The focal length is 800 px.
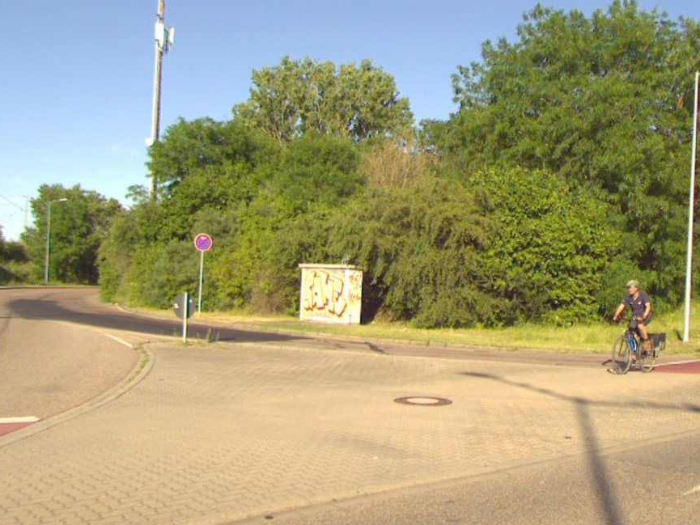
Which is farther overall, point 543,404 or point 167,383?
point 167,383

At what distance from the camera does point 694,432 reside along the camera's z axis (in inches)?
337

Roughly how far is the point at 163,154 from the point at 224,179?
8400mm

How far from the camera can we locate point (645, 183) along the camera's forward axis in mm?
30914

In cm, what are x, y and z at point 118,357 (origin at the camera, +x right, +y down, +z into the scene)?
(-416, 167, 1471)

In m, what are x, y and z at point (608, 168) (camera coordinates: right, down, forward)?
(10.87, -3.77, 33.27)

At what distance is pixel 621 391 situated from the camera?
11.8m

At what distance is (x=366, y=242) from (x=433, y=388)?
617 inches

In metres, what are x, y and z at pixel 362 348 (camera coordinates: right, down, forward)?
(0.31, 2.01, 19.45)

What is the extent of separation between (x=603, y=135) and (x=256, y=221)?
1565 centimetres

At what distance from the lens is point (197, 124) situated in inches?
1713

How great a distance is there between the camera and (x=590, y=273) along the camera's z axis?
2726 cm

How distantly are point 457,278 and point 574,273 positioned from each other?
4.09 m

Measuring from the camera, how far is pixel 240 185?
39388 mm

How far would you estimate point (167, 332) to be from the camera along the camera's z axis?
21.8m

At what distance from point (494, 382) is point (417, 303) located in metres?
16.7

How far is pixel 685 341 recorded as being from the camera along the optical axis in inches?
972

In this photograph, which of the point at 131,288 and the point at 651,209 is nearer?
the point at 651,209

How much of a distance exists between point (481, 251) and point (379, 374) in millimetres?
14709

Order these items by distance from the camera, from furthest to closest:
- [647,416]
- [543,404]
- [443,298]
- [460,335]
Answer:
[443,298] → [460,335] → [543,404] → [647,416]

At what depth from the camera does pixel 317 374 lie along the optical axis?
13.3 metres

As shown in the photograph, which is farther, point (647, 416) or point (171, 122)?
point (171, 122)

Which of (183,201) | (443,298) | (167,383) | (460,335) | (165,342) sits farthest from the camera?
(183,201)
